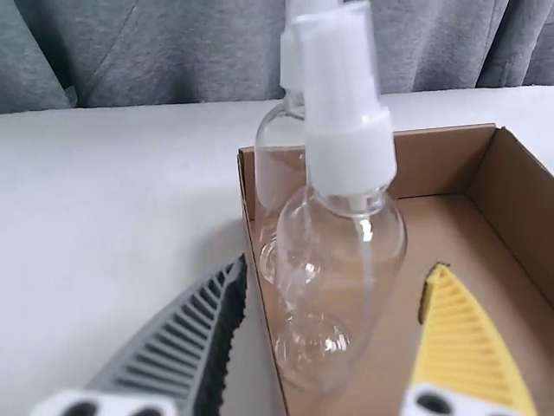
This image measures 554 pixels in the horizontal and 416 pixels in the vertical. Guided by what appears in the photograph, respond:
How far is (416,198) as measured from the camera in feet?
1.05

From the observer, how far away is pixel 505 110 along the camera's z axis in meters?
0.42

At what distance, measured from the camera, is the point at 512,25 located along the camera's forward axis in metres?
0.40

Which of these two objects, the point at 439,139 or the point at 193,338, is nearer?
the point at 193,338

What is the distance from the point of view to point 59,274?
10.18 inches

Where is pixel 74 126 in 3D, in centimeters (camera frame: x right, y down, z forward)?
(-20.2, -8.4, 39.0)

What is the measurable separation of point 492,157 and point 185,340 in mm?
274

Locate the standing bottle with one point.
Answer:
[342, 260]

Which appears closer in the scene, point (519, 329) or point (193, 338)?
point (193, 338)

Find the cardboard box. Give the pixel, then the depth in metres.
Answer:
(511,199), 0.277 metres

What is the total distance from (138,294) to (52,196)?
0.13m

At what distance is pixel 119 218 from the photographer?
29.4 centimetres

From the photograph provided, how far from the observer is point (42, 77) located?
1.265ft

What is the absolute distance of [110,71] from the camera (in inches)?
15.68

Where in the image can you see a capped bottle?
[344, 221]

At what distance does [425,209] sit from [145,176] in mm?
232

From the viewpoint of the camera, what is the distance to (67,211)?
300 mm

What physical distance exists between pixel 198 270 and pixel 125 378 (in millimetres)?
178

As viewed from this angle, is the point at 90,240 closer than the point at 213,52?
Yes

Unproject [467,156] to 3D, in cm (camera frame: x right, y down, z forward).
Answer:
(14.4, -4.2, 29.7)
